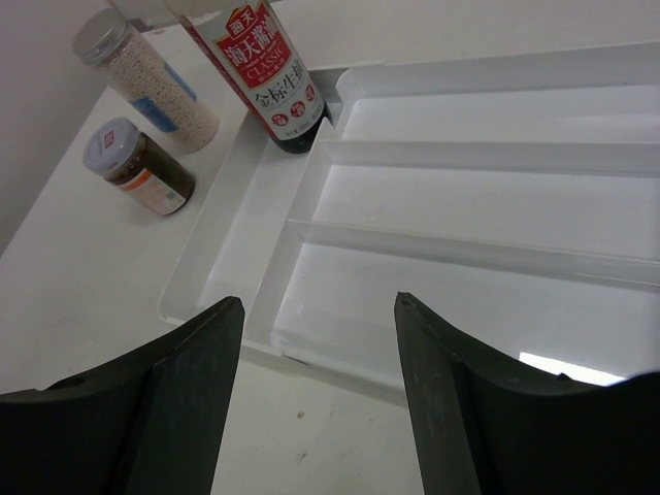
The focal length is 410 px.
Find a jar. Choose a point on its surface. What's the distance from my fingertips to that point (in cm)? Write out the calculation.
Where the fingertips would meet: at (318, 303), depth ~ 14.9 cm
Jar: at (120, 154), depth ~ 37.5 cm
Forward = object depth - fingertip depth = 37.5 - 14.9 = 22.6 cm
Right of the fingertips ~ -19.2 cm
Down from the fingertips ~ -11.0 cm
Distance = sqrt(forward**2 + right**2 + down**2) = sqrt(22.6**2 + (-19.2)**2 + (-11.0)**2) = 31.6 cm
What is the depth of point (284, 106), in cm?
35.1
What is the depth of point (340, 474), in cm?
26.3
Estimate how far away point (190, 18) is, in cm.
28.1
